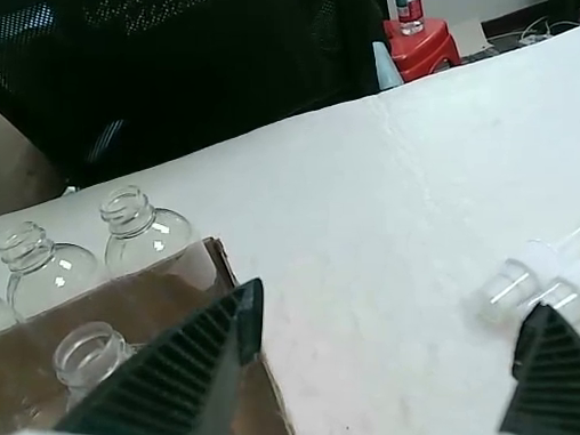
Q: What's the depth to the spot at (183, 170) in m?
A: 0.481 m.
Q: Please estimate how far the spot at (209, 9) lies from the spot at (183, 170). Report lengths in m.
A: 0.204 m.
Q: If I drew a straight line from the spot at (195, 79) to the spot at (56, 127), how long would it be in m?
A: 0.190 m.
Q: Depth comparison between the spot at (56, 127) and the spot at (415, 410): which is farther?
A: The spot at (56, 127).
Q: What depth does the camera see the spot at (360, 167) at in m?
A: 0.398 m.
Q: Distance of the spot at (209, 9) from the lens in m?
A: 0.568 m.
Q: As seen in the photo, which lies farther from the camera: the spot at (195, 79) or the spot at (340, 267)?
A: The spot at (195, 79).
